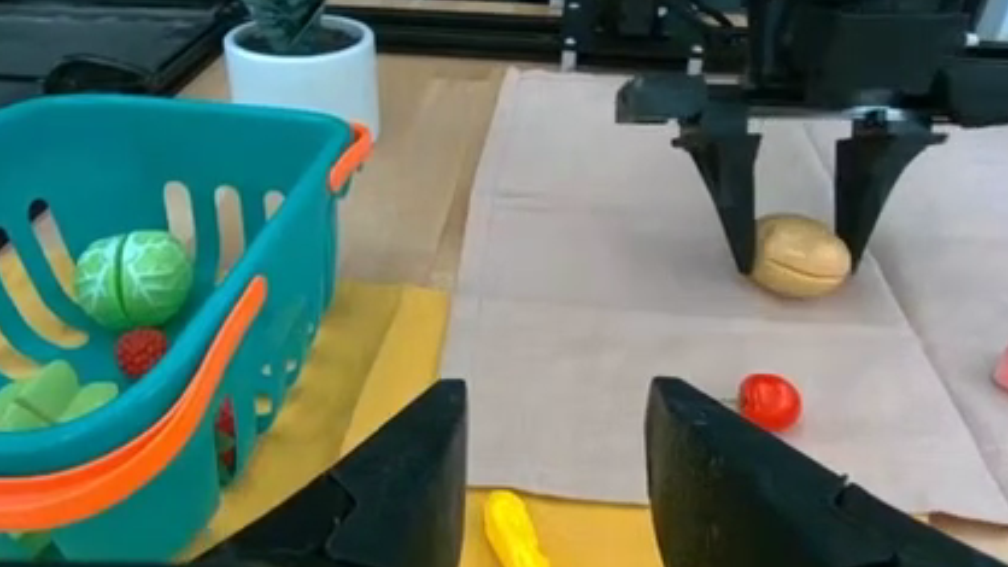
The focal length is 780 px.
In the picture, would the tan toy potato be moved right or left to get to the green cabbage-like toy at x=133, y=266?
A) left
B) right
A
Is the tan toy potato thinner than 20 millimetres across?
A) No
B) Yes
A
Which way, left or right, should the small red toy at x=768, y=392 be dragged across the image to reach the green cabbage-like toy at x=133, y=266?
A) left
B) right
A
